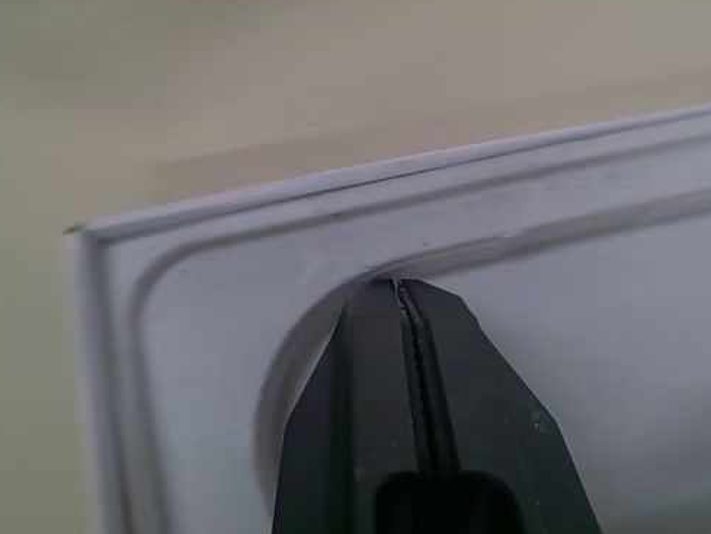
The surface at column 413, row 288 and the surface at column 429, row 374: distance?

0.8 in.

The surface at column 131, row 278 and the surface at column 495, row 179: distance?
A: 10.6 in B: 2.6 in C: 5.3 in

B

The surface at column 127, row 477 and the surface at column 246, row 377: distance?

0.9 in.

Estimate the distance between the camera and the surface at column 246, row 377.
A: 3.7 in B: 7.5 in

A

